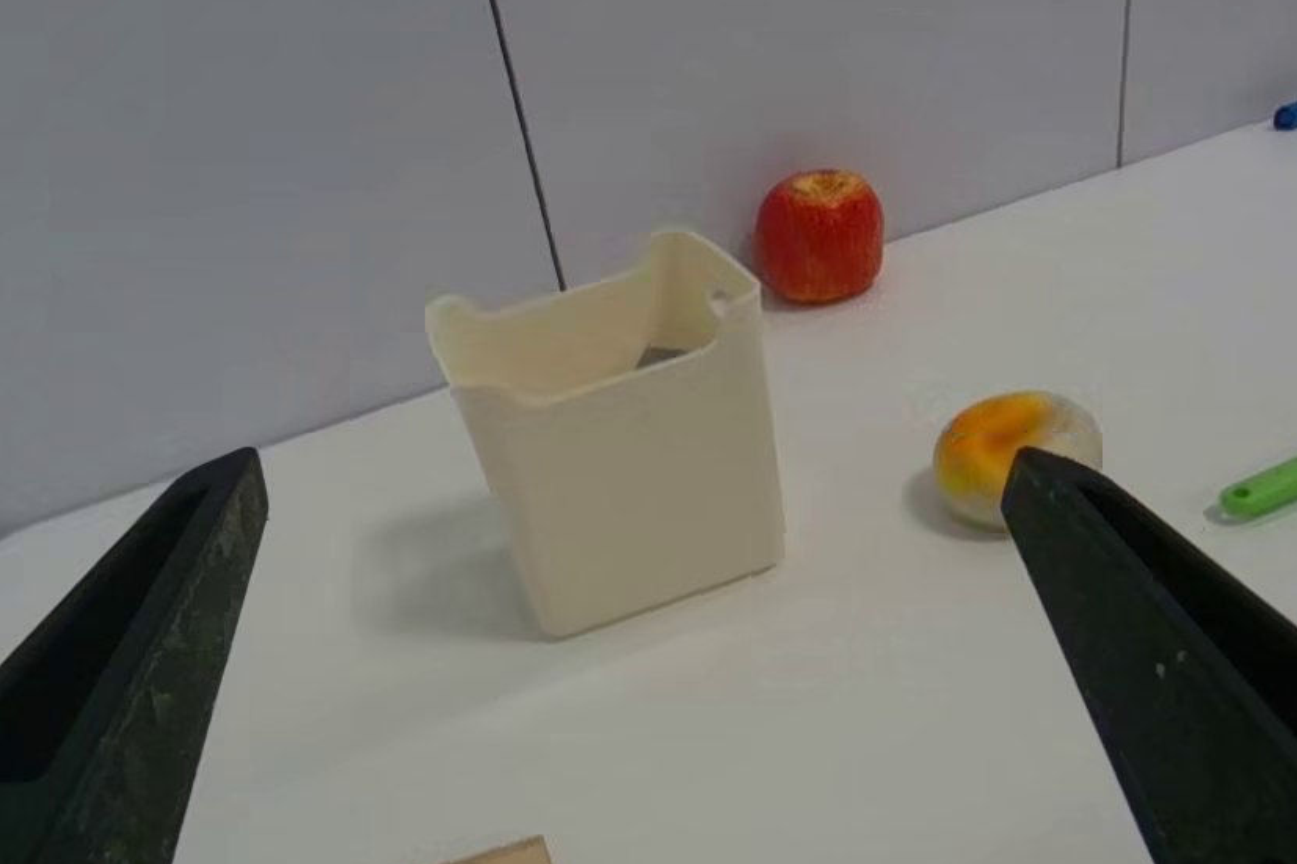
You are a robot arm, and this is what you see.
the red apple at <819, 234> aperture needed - 0.074 meters.
